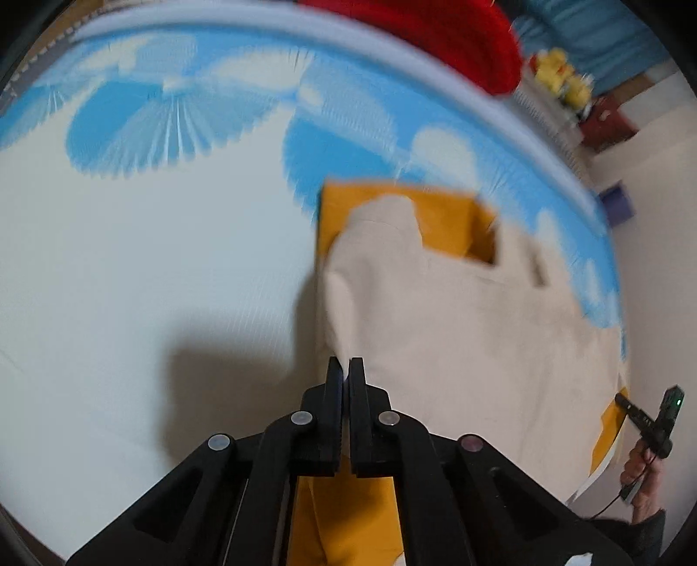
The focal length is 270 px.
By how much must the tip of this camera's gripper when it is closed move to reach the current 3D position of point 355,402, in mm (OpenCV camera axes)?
(3, 2, -42)

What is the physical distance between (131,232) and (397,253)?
0.664 feet

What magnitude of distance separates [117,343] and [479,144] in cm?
57.2

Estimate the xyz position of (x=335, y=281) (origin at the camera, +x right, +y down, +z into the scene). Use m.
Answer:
(-0.007, -0.008, 0.154)

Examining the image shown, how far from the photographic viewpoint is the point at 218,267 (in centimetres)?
17.7

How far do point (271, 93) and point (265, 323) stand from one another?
0.854 ft

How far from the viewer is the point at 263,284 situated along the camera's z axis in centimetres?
18.7

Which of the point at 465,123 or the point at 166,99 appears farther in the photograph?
the point at 465,123

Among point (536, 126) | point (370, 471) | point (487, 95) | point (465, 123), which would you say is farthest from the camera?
point (536, 126)

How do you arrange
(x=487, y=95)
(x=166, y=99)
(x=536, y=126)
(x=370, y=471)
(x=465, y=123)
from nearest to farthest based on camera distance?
(x=370, y=471) → (x=166, y=99) → (x=465, y=123) → (x=487, y=95) → (x=536, y=126)

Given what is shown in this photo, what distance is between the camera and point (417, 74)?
1.187 ft

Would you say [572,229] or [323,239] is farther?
[572,229]

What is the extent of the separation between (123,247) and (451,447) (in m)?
0.230

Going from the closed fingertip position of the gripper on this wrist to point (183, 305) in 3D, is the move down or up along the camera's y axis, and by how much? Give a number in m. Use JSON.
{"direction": "up", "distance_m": 0.028}

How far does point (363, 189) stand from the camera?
0.215m

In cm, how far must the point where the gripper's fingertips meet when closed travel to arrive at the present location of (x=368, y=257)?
7.1

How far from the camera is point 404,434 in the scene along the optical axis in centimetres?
6.9

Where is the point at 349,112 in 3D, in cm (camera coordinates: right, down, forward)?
(0.3, -22.3, 27.4)

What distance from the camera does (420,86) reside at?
373mm

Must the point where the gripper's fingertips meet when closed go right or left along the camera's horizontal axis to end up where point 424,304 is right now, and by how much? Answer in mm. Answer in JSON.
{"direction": "right", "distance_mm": 54}

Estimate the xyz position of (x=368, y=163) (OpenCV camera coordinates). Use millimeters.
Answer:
(22, -139, 260)

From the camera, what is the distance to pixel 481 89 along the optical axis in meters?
0.461

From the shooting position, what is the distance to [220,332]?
0.168 m

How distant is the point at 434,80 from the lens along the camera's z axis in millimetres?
382

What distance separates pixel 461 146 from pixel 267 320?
0.394m

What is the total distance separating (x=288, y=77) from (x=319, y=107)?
2.89 inches

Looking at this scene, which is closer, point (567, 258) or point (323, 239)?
point (323, 239)
